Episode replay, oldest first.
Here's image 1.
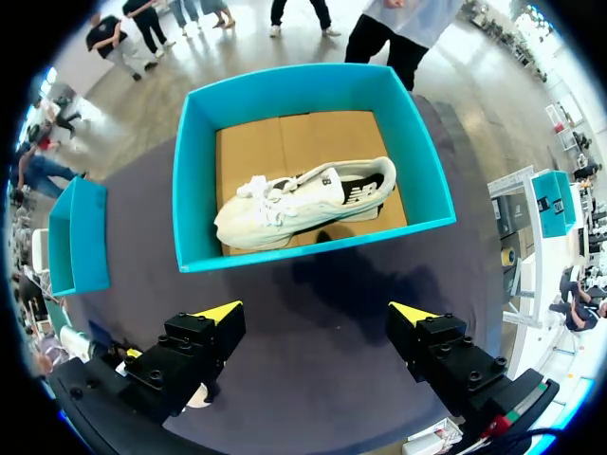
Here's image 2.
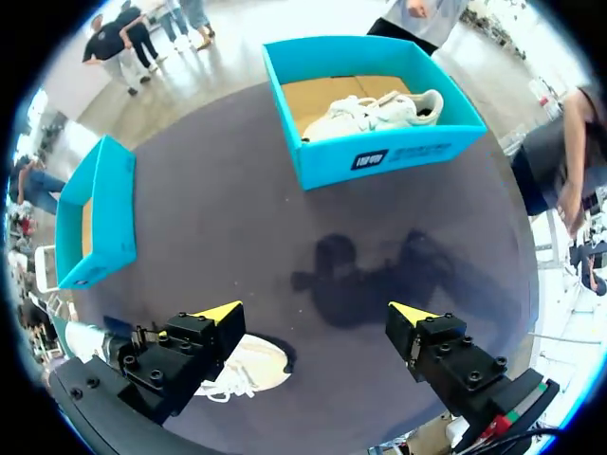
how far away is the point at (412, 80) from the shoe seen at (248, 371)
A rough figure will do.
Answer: 73 cm.
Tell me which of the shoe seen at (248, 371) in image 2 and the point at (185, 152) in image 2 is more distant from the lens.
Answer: The point at (185, 152) in image 2.
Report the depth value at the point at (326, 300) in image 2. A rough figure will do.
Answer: 32 cm.
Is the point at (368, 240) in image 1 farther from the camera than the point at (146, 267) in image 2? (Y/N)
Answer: N.
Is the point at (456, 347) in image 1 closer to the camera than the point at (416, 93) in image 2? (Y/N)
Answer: Y.
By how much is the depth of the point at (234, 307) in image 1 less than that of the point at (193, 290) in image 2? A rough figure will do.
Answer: 22 cm.
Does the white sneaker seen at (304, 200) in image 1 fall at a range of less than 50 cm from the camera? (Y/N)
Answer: Y.
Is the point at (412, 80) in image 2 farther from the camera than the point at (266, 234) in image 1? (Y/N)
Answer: Y.
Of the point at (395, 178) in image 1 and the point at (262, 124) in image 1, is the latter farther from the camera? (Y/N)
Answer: Y.
